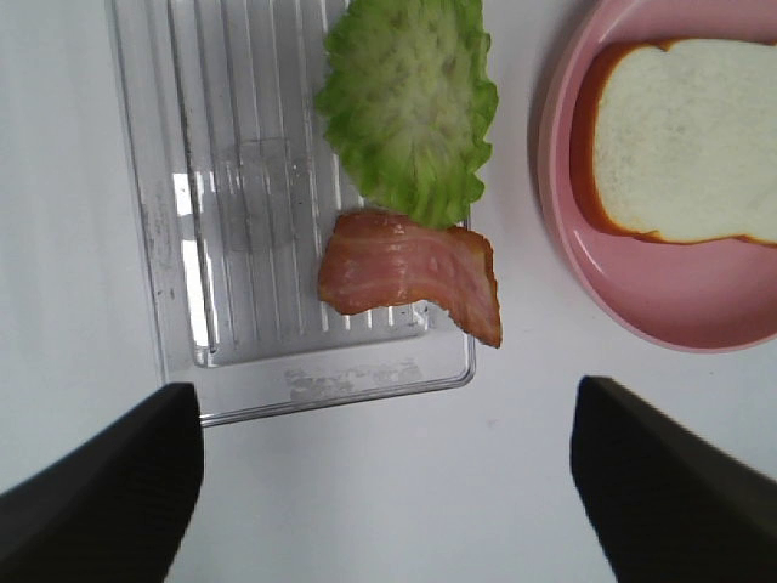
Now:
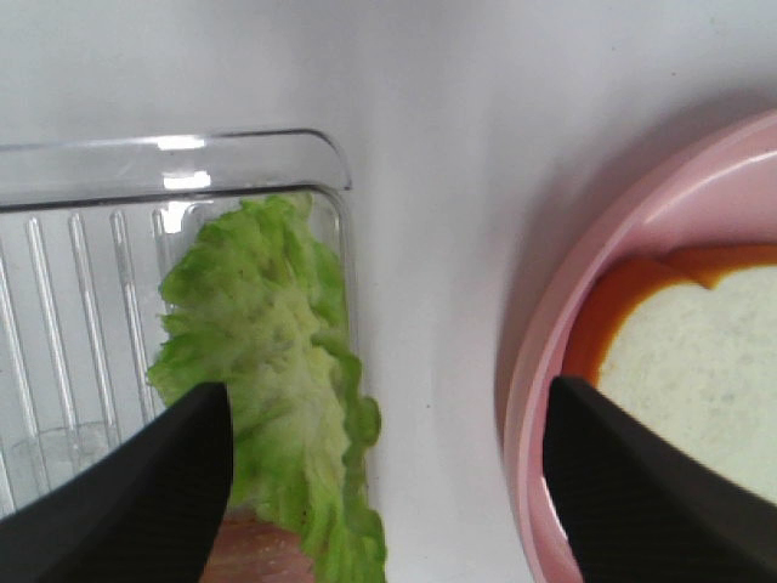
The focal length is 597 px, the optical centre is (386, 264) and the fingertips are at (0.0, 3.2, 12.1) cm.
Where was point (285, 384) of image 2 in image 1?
[402, 104]
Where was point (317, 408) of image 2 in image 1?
[424, 117]
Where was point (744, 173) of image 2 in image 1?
out of view
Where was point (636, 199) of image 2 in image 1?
out of view
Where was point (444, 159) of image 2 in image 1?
out of view
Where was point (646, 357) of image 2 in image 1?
[627, 97]
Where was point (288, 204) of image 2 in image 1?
out of view
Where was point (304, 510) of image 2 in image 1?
[411, 192]
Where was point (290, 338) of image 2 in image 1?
[407, 68]
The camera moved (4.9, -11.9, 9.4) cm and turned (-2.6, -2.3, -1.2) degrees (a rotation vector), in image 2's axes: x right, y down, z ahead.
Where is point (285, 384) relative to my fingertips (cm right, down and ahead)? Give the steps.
Same point in image 1: (402, 104)
Lens distortion: small
Without the rotation = (402, 104) rotated by (2.6, 2.3, 1.2) degrees = (430, 75)
Parallax in y = 75 - 384 = -309 px
Pixels from centre = 75 - 264 = -189 px
Depth = (focal length × move down - pixels from centre × move ahead) / parallax = (597 × (-11.9) - (-189) × 9.4) / (-309) = (-7104.3 - (-1776.6)) / (-309) = -5327.7 / (-309) = 17.2 cm
Right of the camera = (x - centre x) × depth / focal length = (285 - 386) × 17.2 / 597 = -2.9 cm
Down from the camera = (y - centre y) × depth / focal length = (384 - 264) × 17.2 / 597 = 3.5 cm
Offset = (right, down, depth) - fingertips = (-2.9, 3.5, 17.2) - (0.0, 3.2, 12.1) = (-2.9, 0.3, 5.1) cm
Between the fingers? no
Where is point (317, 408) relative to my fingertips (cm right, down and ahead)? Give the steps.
Same point in image 1: (424, 117)
Lens distortion: small
Without the rotation = (424, 117) rotated by (2.6, 2.3, 1.2) degrees = (452, 88)
Parallax in y = 88 - 408 = -320 px
Pixels from centre = 88 - 264 = -176 px
Depth = (focal length × move down - pixels from centre × move ahead) / parallax = (597 × (-11.9) - (-176) × 9.4) / (-320) = (-7104.3 - (-1654.4)) / (-320) = -5449.9 / (-320) = 17.0 cm
Right of the camera = (x - centre x) × depth / focal length = (317 - 386) × 17.0 / 597 = -2.0 cm
Down from the camera = (y - centre y) × depth / focal length = (408 - 264) × 17.0 / 597 = 4.1 cm
Offset = (right, down, depth) - fingertips = (-2.0, 4.1, 17.0) - (0.0, 3.2, 12.1) = (-2.0, 0.9, 4.9) cm
Between the fingers? no
